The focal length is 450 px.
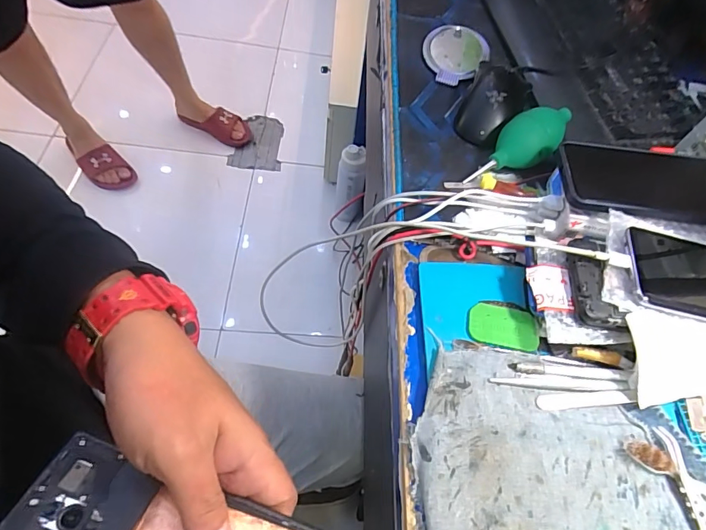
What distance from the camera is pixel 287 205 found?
1.593 m

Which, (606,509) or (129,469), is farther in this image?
(606,509)

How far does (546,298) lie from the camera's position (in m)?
0.333

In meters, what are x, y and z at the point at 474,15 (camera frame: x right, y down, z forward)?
(0.175, -0.358, 0.636)

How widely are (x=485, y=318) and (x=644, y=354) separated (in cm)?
11.7

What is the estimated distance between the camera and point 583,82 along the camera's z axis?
0.504 meters

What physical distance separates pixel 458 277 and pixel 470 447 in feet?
0.454

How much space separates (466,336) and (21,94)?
139.2cm

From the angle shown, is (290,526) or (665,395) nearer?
(290,526)

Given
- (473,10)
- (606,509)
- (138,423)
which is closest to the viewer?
(138,423)

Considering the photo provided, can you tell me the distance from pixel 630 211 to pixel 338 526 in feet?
2.951

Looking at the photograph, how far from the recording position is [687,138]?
448 millimetres

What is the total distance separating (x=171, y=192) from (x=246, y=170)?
295 mm

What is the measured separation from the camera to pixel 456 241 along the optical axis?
397mm

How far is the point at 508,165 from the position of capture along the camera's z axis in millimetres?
441

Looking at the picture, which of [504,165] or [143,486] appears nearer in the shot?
[143,486]

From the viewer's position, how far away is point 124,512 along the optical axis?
0.243 meters

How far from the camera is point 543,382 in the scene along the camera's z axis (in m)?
0.328

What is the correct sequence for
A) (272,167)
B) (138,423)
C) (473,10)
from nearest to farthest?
(138,423)
(473,10)
(272,167)

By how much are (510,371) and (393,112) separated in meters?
0.310

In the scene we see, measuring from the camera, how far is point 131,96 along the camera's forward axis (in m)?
1.624

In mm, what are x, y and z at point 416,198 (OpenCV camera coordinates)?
(60, -62, 418)

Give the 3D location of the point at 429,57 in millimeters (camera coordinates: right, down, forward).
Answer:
(94, -251, 541)
